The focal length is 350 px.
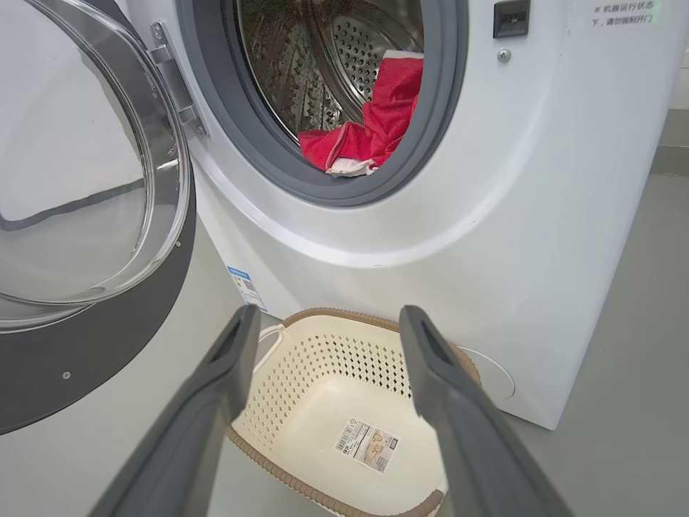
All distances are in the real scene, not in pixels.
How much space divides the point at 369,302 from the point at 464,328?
0.130 m

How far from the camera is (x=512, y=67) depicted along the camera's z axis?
0.261 metres

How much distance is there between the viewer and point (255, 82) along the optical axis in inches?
19.78

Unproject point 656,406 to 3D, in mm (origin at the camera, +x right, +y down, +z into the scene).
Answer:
(406, 192, 457)

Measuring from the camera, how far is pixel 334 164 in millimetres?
459

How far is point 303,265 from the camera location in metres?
0.523

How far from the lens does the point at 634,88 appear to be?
217 mm

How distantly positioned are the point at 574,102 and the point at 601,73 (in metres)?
0.020

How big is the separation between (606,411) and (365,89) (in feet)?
2.113

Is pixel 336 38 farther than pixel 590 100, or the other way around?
pixel 336 38

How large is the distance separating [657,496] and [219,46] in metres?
0.726

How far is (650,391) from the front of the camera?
1.553 feet

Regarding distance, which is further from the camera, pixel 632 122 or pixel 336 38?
pixel 336 38

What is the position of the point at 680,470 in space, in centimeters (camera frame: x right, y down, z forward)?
(38.5, 24.1, 39.0)

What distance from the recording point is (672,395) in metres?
0.464

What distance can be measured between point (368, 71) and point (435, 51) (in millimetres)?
439

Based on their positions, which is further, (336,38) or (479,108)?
(336,38)

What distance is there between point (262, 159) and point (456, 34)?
0.276m

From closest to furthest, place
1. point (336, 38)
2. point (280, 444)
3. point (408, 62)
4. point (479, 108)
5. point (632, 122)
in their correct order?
point (632, 122) < point (479, 108) < point (408, 62) < point (280, 444) < point (336, 38)

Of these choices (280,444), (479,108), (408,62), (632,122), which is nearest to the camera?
(632,122)

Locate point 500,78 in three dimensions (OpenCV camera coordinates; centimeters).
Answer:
(11.1, -12.8, 26.9)

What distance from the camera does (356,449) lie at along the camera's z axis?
0.480 metres

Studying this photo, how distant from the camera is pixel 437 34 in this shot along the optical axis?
0.272 m
